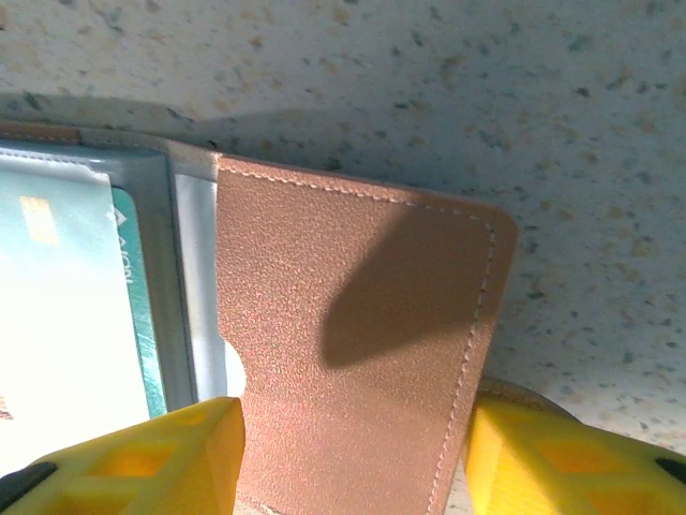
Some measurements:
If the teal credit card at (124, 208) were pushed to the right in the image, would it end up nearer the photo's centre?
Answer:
Yes.
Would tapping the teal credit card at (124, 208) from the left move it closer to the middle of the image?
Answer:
Yes.
